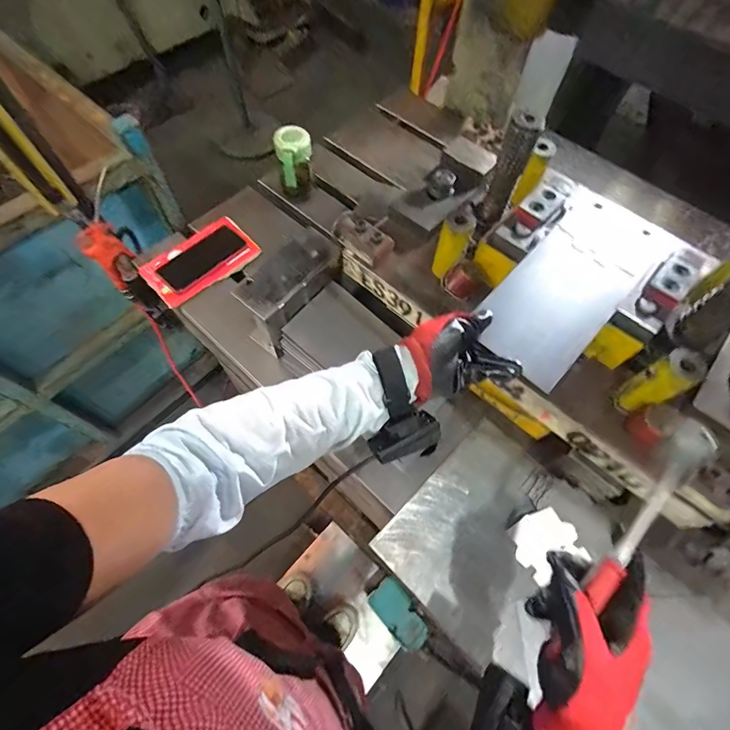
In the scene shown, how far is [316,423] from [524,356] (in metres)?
0.25

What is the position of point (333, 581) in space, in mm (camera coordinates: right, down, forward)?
(-102, 690, 1253)

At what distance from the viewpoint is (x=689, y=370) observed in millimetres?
422

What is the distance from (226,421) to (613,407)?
1.493ft

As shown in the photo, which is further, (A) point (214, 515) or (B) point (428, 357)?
(B) point (428, 357)

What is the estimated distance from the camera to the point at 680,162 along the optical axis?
140.5cm

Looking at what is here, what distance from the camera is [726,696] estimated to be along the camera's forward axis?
474 mm

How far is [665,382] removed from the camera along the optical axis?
44.0cm

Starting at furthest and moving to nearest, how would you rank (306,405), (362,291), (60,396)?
(60,396) > (362,291) > (306,405)

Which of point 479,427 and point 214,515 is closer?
point 214,515

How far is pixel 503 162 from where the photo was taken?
50.0cm

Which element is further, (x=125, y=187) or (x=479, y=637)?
(x=125, y=187)

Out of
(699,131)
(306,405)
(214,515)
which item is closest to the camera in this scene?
(214,515)

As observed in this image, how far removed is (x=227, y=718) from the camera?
0.21m

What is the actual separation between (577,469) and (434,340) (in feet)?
1.10

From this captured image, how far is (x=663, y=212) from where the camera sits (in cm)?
114.5

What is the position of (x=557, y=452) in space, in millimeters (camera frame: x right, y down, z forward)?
(281, 128, 575)

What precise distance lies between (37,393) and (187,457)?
1.07 meters

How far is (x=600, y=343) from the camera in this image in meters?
0.51

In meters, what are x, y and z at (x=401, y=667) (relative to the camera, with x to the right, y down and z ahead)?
(0.110, 0.905, 1.176)

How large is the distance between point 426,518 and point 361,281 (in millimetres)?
364

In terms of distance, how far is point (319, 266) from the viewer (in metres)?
0.59

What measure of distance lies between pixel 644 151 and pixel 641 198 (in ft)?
1.62
